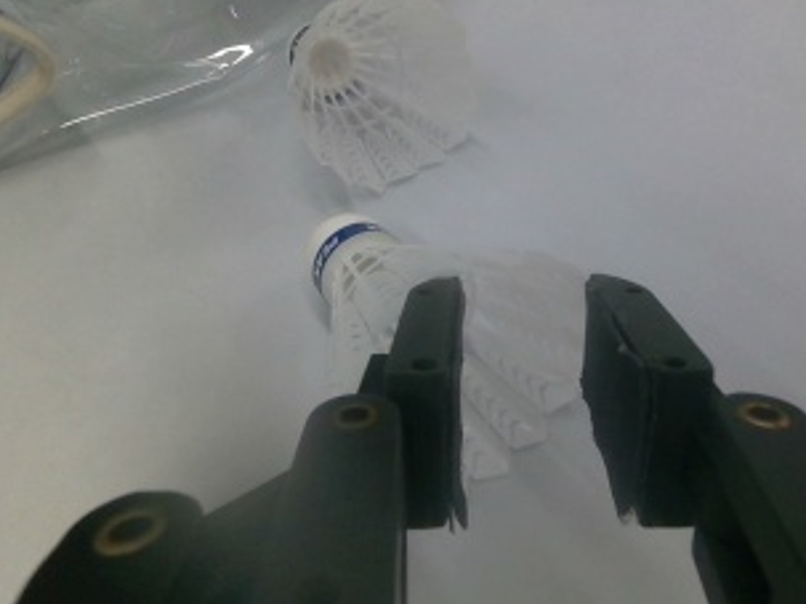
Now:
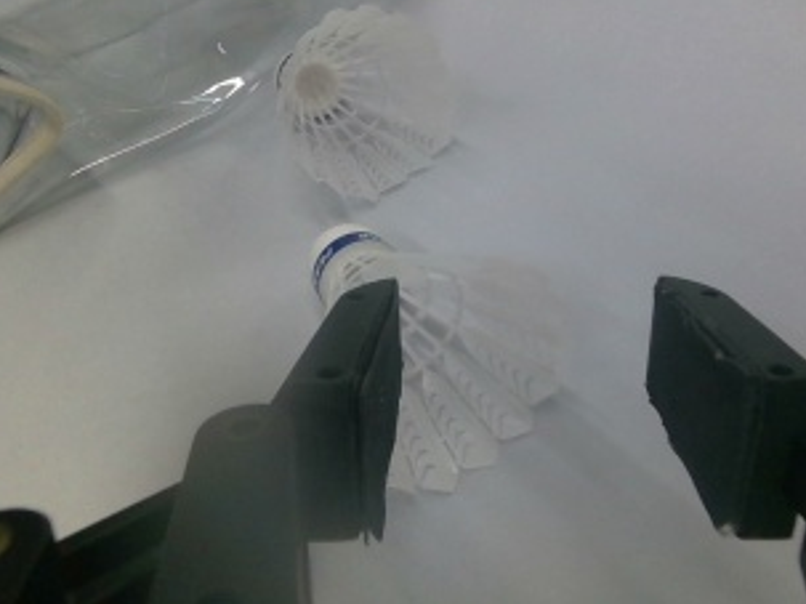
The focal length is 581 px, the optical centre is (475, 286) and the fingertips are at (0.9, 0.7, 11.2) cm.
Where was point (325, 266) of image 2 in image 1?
[330, 255]
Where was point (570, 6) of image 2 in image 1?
[601, 7]
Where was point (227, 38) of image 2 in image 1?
[240, 1]
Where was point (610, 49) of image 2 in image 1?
[637, 55]
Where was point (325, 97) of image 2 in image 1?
[339, 76]
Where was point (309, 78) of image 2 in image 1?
[324, 54]
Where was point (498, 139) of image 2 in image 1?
[515, 140]
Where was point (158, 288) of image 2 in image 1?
[141, 259]
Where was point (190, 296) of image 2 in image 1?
[175, 271]
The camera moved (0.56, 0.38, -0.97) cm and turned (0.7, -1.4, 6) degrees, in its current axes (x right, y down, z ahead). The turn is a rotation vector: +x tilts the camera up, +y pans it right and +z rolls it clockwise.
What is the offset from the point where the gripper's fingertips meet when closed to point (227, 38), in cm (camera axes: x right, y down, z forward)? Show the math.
Match in image 1: (240, 1)
Lens distortion: small
Without the rotation = (240, 1) rotated by (-0.7, 1.4, -6) degrees = (230, 37)
Shift in x = 230 - 227 = 3 px, too small to triangulate
Estimated depth ≈ 29.2 cm
Right of the camera ≈ -12.6 cm
Down from the camera ≈ -12.6 cm
Offset = (right, down, depth) - fingertips = (-12.6, -12.6, 29.2) - (0.9, 0.7, 11.2) = (-13.5, -13.3, 18.0) cm
Between the fingers? no
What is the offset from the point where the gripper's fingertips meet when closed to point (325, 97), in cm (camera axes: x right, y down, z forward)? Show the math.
Match in image 1: (339, 76)
Lens distortion: small
Without the rotation = (339, 76) rotated by (-0.7, 1.4, -6) degrees = (334, 100)
Shift in x = 334 - 325 = 9 px, too small to triangulate
Estimated depth ≈ 21.0 cm
Right of the camera = (x - centre x) · depth / focal length = (325 - 475) · 21.0 / 581 = -5.4 cm
Down from the camera = (y - centre y) · depth / focal length = (97 - 286) · 21.0 / 581 = -6.8 cm
Offset = (right, down, depth) - fingertips = (-5.4, -6.8, 21.0) - (0.9, 0.7, 11.2) = (-6.3, -7.5, 9.8) cm
Between the fingers? no
